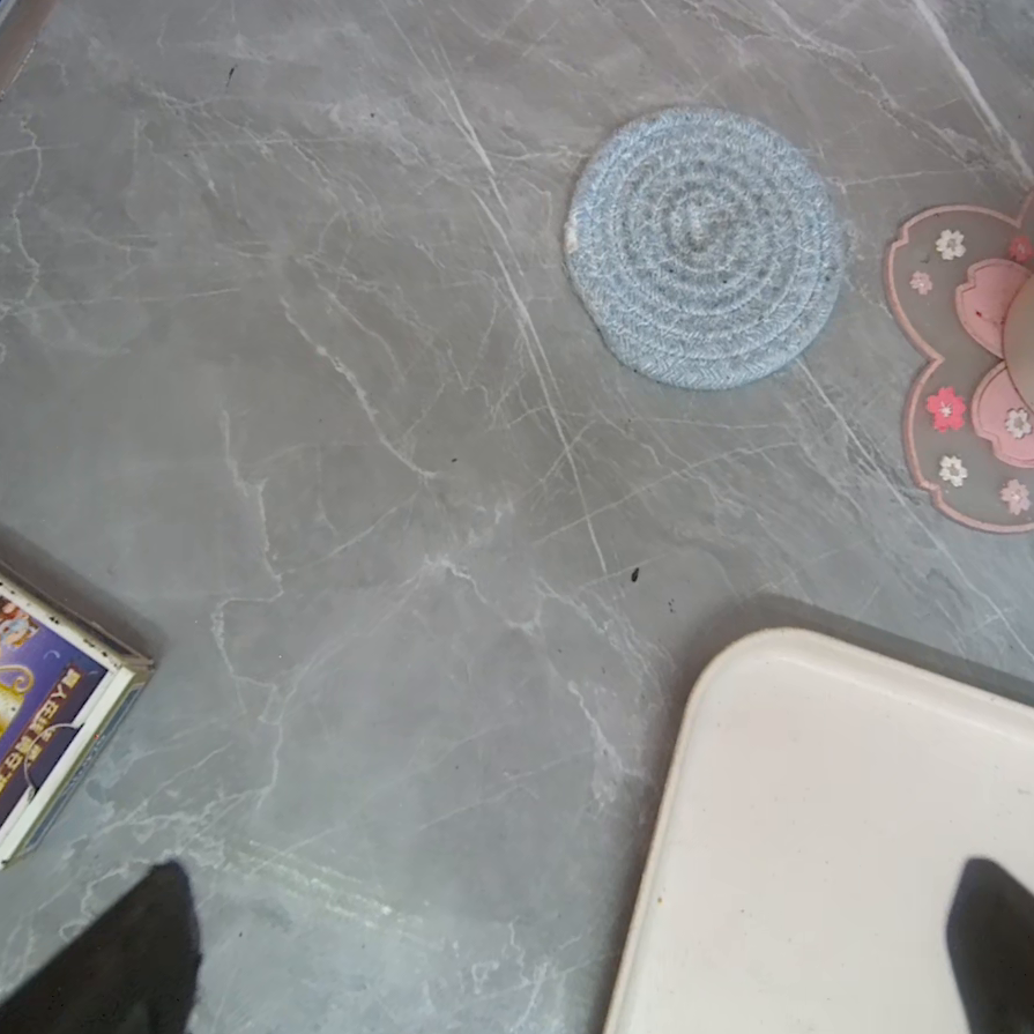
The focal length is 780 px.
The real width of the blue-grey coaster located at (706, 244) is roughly 104 millimetres.
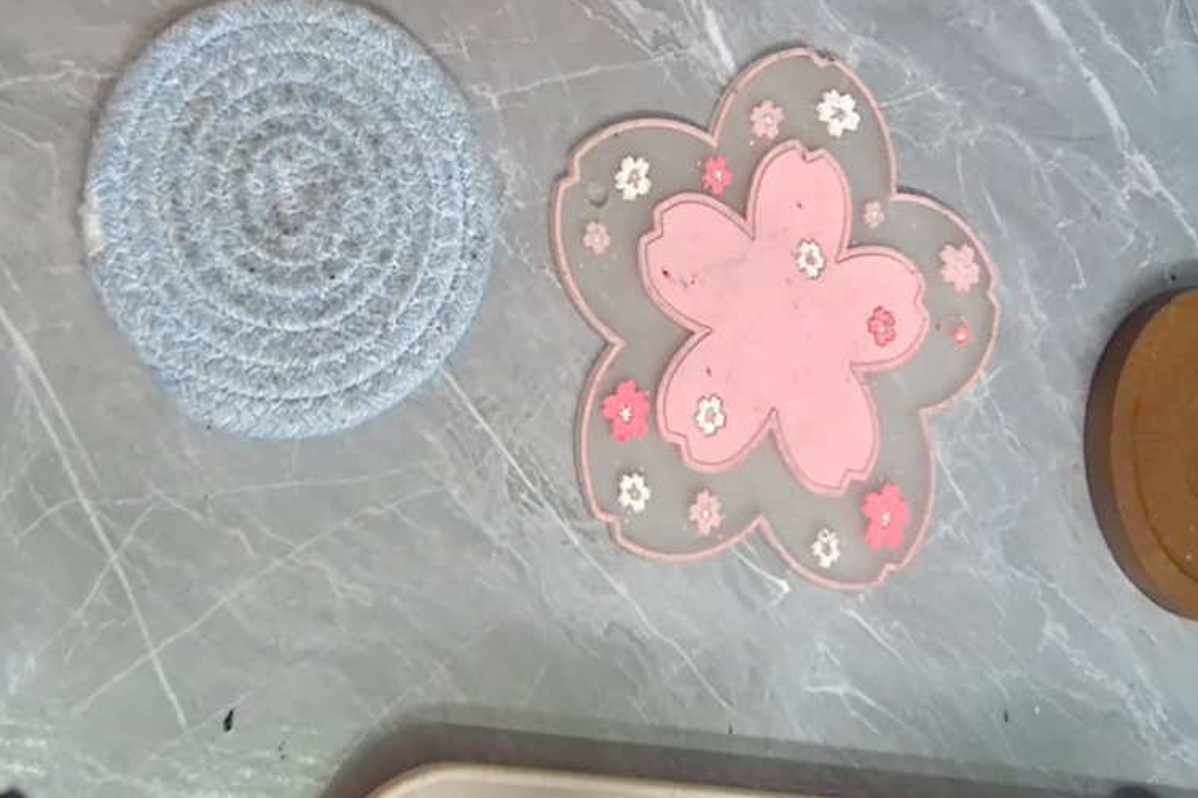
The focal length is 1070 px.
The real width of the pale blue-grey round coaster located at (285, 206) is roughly 103 millimetres.
